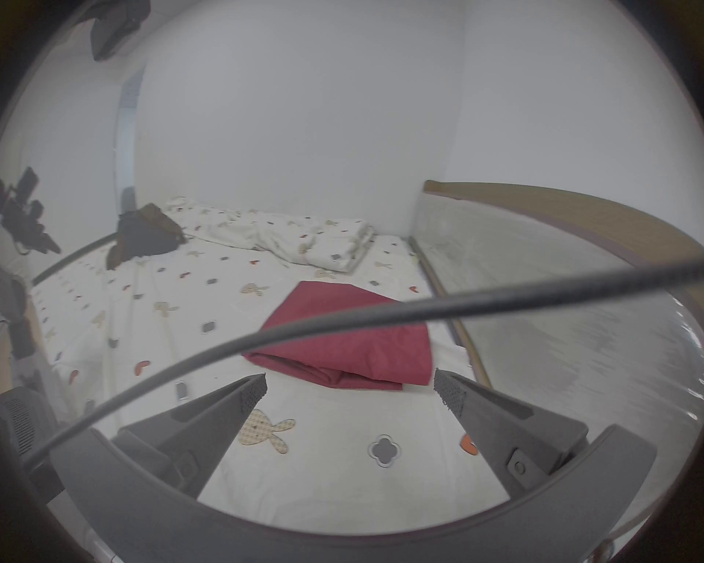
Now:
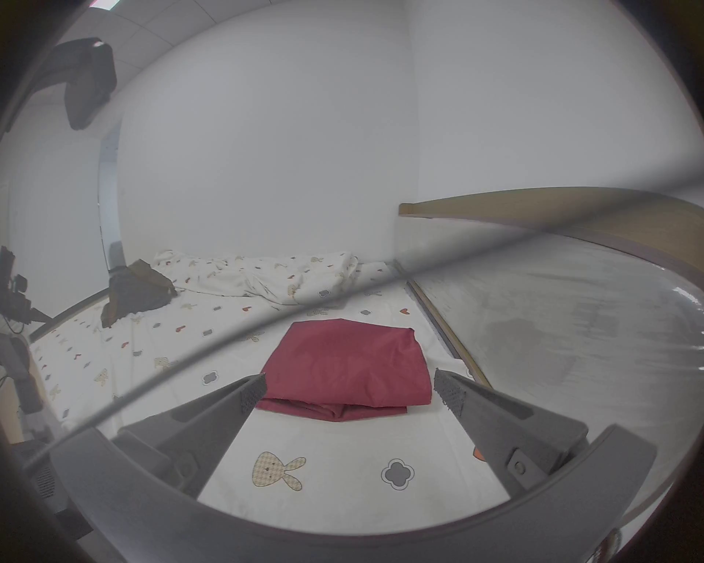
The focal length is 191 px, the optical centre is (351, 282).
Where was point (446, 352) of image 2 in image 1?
[449, 338]
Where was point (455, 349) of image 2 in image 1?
[459, 336]
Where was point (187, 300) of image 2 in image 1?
[194, 247]
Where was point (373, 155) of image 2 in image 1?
[406, 124]
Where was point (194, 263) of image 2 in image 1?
[206, 211]
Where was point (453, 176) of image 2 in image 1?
[487, 162]
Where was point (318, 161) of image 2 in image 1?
[347, 122]
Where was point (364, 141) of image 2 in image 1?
[399, 108]
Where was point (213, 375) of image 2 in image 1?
[212, 324]
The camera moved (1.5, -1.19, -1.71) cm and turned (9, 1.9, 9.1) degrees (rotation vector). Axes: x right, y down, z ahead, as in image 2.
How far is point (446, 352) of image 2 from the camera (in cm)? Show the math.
Match in image 1: (449, 338)
Lens distortion: too large to triangulate
Depth ≈ 45.7 cm
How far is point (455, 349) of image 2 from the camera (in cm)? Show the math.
Match in image 1: (459, 336)
Lens distortion: too large to triangulate
Depth ≈ 45.2 cm
